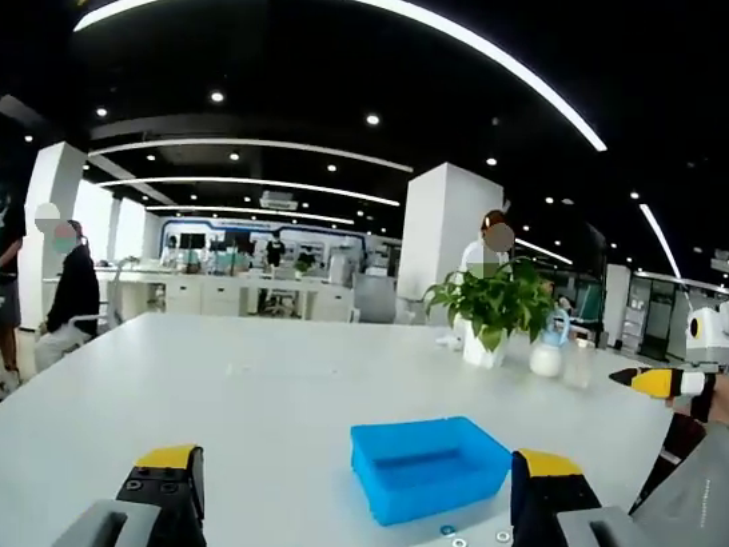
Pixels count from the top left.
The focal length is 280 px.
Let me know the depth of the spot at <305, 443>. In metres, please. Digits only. 0.32
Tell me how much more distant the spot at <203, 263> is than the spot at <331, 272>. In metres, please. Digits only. 1.16
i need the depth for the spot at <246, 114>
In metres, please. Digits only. 2.64
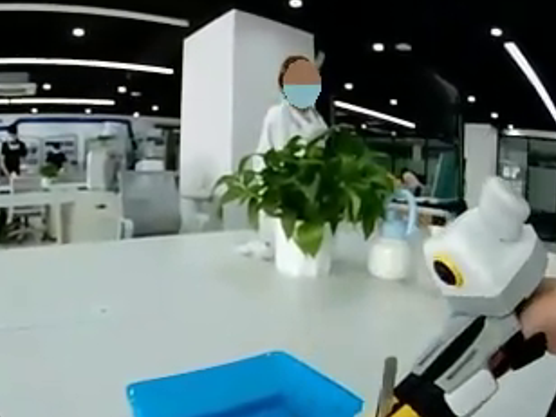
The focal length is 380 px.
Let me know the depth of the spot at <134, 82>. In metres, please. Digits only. 4.68
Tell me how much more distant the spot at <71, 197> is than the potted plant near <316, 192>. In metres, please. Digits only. 1.78
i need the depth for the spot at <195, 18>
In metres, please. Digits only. 3.47
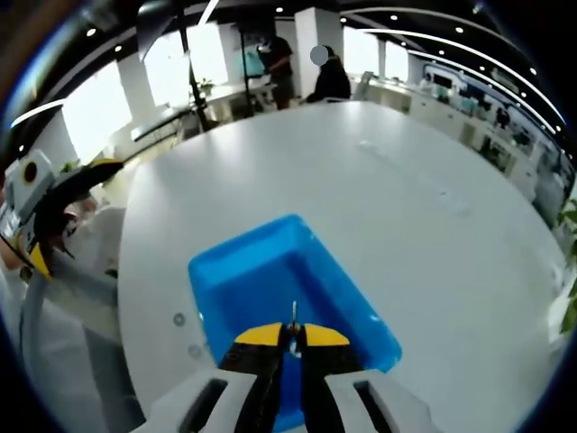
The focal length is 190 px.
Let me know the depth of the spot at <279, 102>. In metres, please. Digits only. 2.03
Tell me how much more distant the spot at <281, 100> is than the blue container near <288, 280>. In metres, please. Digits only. 1.80
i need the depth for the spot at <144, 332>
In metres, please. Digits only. 0.16
